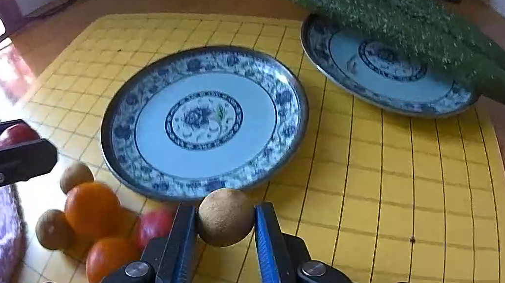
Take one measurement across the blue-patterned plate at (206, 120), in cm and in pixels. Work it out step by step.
Physical size ≈ 14.6 cm
Opposite edges: (102, 147), (304, 97)
Apparent size = √((304 − 102)² + (147 − 97)²) = 208 px
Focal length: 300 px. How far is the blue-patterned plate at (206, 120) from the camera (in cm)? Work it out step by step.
Distance = focal length × physical size ÷ apparent size = 300 × 14.6 ÷ 208 = 21.1 cm
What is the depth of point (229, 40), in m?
0.287
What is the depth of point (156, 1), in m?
0.383
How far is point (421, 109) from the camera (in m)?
0.187
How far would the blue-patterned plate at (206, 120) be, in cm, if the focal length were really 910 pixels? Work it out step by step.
Distance = focal length × physical size ÷ apparent size = 910 × 14.6 ÷ 208 = 63.9 cm
